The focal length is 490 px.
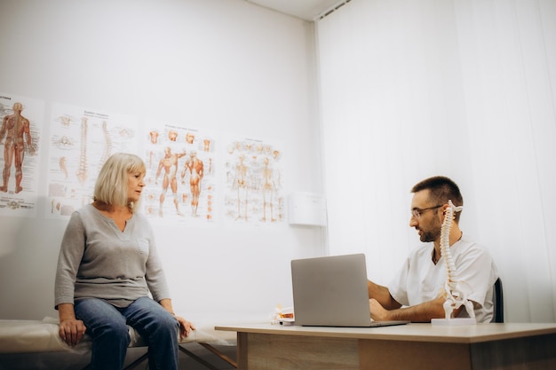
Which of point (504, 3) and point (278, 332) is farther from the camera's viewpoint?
point (504, 3)

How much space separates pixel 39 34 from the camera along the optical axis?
2.96 meters

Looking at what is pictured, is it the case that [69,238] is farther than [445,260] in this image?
Yes

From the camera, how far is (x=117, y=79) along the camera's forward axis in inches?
126

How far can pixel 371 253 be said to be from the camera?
11.0 ft

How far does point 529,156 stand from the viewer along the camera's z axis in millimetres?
2471

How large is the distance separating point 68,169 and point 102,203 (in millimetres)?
461

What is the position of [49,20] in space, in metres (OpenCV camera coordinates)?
(-1.41, -1.01, 3.01)

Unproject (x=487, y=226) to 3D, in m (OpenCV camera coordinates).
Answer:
(1.13, 0.23, 2.64)

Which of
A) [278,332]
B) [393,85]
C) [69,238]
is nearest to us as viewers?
[278,332]

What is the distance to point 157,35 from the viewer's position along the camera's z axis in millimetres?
3418

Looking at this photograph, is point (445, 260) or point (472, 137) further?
point (472, 137)

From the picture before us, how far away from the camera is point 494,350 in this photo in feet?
4.14

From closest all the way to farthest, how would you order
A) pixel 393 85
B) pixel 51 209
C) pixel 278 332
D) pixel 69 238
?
pixel 278 332
pixel 69 238
pixel 51 209
pixel 393 85

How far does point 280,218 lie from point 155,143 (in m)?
1.09

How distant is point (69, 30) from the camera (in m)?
3.08

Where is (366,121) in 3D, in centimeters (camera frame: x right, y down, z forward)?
(64, -46, 353)

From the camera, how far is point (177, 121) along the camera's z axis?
3375mm

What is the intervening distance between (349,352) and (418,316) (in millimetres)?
600

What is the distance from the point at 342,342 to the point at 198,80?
2510mm

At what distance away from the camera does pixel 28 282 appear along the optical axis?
2.69 meters

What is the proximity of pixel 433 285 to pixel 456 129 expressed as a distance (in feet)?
3.40

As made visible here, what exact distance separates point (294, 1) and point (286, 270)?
85.0 inches
